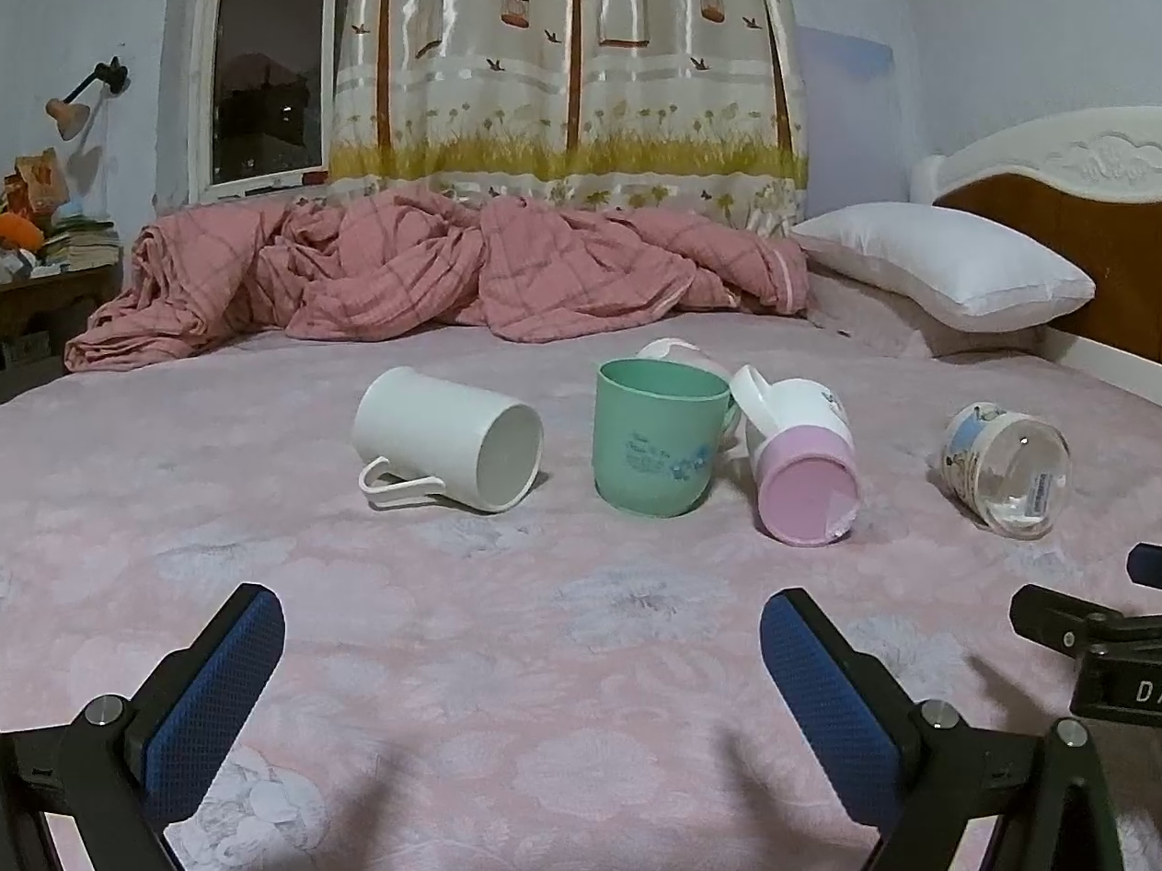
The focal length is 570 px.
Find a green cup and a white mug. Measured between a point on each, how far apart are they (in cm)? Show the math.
Green cup: at (661, 415), depth ≈ 33.2 cm
White mug: at (452, 440), depth ≈ 34.3 cm
Gap across the image ≈ 12.7 cm
Depth gap = 34.3 - 33.2 = 1.1 cm
Distance = √(gap across the image² + depth gap²) = √(12.7² + 1.1²) = 12.7 cm
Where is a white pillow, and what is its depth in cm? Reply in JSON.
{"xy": [978, 274], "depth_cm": 64.0}
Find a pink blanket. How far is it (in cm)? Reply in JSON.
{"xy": [385, 266], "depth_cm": 98.5}
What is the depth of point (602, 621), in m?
0.241
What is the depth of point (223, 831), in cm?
11.9
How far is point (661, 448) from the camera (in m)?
0.339
